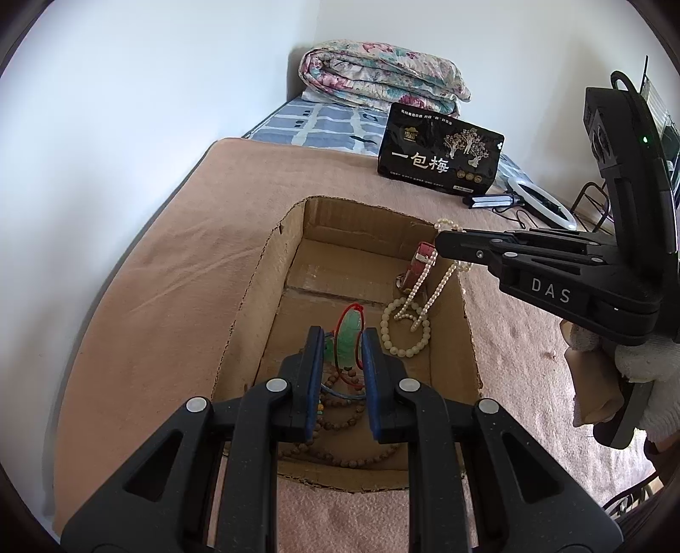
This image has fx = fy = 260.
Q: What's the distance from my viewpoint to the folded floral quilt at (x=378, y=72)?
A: Close to 860mm.
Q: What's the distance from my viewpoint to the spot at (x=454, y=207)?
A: Close to 454mm.
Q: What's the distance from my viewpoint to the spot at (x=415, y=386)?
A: Close to 75mm.
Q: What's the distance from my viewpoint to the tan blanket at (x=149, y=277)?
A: Close to 248mm.
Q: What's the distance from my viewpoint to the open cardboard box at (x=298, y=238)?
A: Close to 304mm.
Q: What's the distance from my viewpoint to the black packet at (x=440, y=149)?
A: Close to 434mm.
